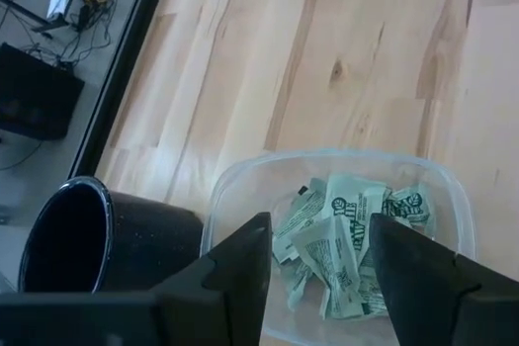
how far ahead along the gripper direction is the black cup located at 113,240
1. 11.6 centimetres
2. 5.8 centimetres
2

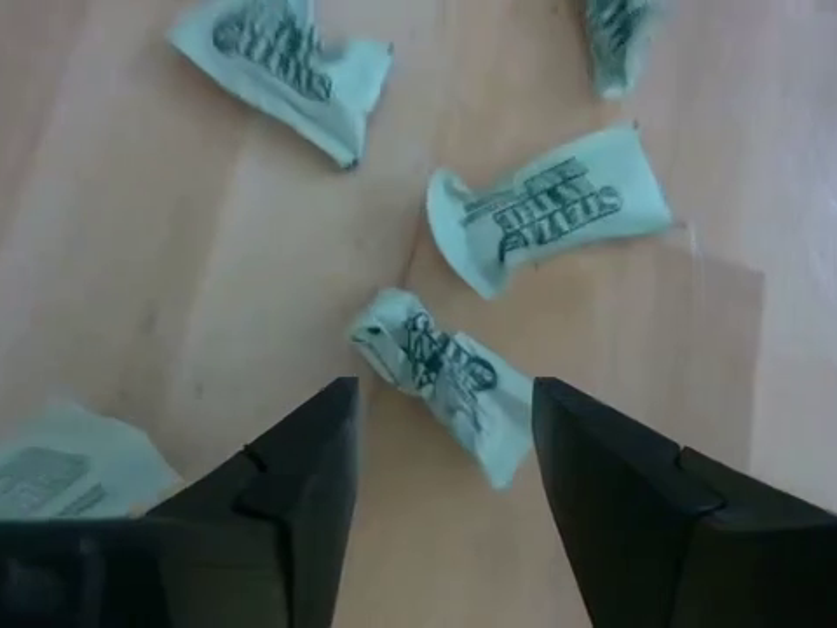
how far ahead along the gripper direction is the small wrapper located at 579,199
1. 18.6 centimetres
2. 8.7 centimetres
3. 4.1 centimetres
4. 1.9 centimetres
3

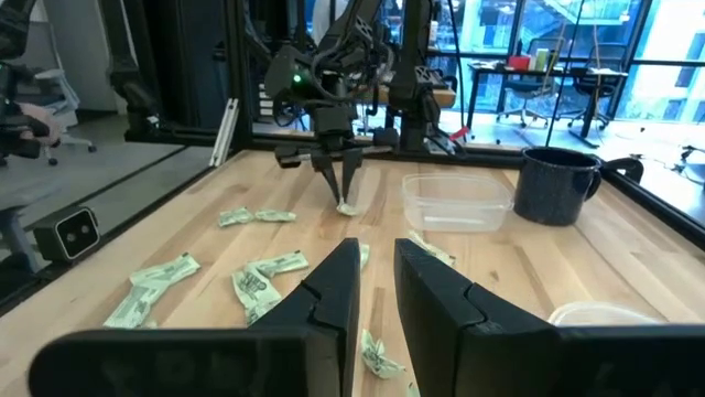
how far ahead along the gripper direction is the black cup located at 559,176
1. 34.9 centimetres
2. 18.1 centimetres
1

